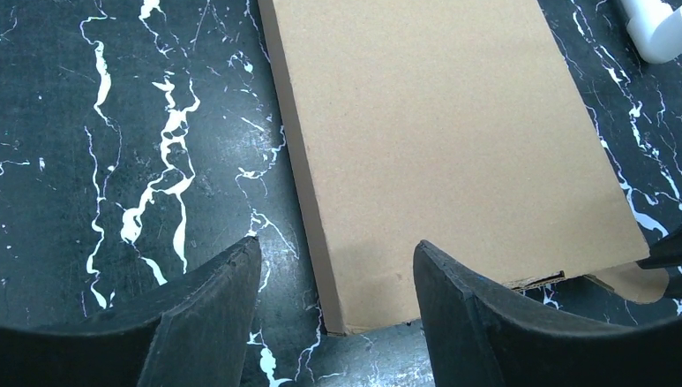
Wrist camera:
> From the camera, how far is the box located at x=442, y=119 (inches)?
8.4 in
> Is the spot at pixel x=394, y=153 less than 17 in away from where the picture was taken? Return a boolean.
True
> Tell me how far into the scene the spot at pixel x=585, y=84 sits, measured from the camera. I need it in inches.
13.3 in
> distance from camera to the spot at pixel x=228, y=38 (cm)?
27.5 cm
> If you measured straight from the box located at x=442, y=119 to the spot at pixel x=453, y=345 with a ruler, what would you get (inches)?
5.7 in
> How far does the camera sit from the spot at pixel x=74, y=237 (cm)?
21.1 cm
